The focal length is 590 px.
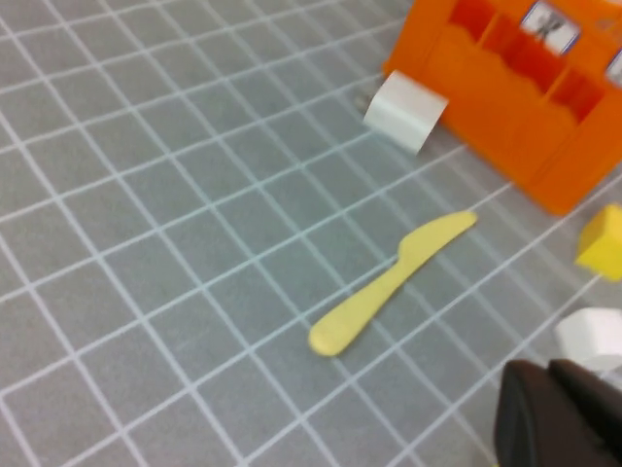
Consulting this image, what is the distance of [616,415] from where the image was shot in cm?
9.2

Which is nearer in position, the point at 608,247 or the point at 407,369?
the point at 407,369

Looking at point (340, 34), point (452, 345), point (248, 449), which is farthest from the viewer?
point (340, 34)

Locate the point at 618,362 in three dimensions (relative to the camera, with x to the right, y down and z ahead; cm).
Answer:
(19.4, 7.2, 37.2)

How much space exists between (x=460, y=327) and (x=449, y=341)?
1.4 cm

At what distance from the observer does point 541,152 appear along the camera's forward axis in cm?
42.8

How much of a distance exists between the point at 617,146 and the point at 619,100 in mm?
32

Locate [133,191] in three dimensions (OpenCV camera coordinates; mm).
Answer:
(-107, -34, 363)

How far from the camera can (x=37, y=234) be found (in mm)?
329

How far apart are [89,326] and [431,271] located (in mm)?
213

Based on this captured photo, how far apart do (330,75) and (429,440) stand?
0.293 meters

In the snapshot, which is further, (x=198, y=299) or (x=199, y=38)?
(x=199, y=38)

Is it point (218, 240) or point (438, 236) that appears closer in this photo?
point (218, 240)

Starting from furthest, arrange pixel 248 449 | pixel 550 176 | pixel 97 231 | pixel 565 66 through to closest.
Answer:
pixel 550 176
pixel 565 66
pixel 97 231
pixel 248 449

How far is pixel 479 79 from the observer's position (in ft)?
1.419

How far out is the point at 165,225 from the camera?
35.5cm

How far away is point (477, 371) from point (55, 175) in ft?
0.913

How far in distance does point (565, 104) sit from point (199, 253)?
0.867 feet

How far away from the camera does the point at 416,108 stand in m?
0.439

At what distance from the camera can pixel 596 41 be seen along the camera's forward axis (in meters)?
0.366

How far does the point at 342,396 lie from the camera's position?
32.4 centimetres

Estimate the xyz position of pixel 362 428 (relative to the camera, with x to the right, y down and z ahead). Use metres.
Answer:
(0.028, 0.097, 0.316)

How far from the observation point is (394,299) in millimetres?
370
